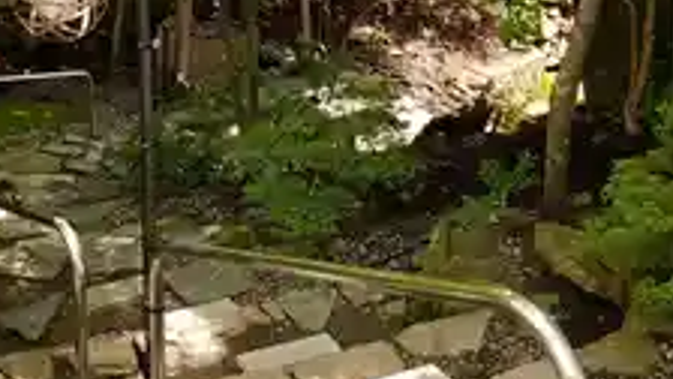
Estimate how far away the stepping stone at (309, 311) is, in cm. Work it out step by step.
Edge pixels: (277, 302), (334, 302)
Physical span ≈ 34.5 cm
Span in the image = 334 - 277 = 57 px
Focal length ≈ 1100 px
Distance from the camera = focal length × physical span / span in the image = 1100 × 34.5 / 57 = 665.8 cm
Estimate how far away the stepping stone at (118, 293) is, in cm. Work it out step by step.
Edge pixels: (88, 298), (141, 292)
Physical span ≈ 34.1 cm
Span in the image = √((141 - 88)² + (298 - 292)²) = 53 px
Distance from the camera = focal length × physical span / span in the image = 1100 × 34.1 / 53 = 707.7 cm
